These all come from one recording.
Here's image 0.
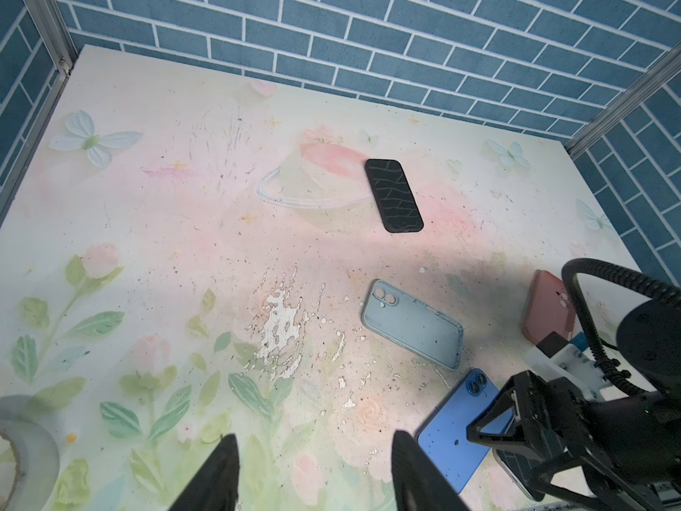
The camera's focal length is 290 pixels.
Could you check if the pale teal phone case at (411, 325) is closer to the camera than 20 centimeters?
no
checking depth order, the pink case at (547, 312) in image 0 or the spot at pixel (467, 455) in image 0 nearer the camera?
the spot at pixel (467, 455) in image 0
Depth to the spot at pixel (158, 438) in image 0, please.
~26.3 centimeters
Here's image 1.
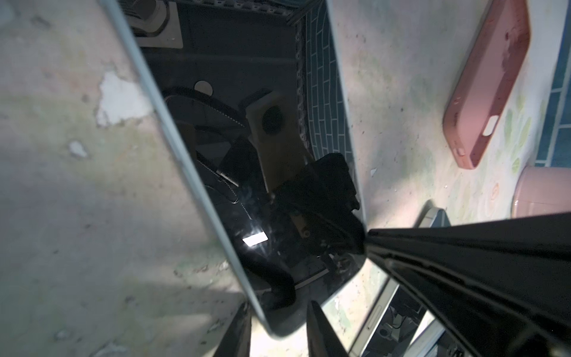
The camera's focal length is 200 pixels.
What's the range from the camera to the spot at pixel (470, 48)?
~16.9 centimeters
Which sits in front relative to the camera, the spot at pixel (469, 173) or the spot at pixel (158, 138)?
the spot at pixel (158, 138)
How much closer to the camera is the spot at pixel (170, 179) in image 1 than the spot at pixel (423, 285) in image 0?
39.3 centimeters
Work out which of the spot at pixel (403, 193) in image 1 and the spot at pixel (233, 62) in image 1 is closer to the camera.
the spot at pixel (233, 62) in image 1
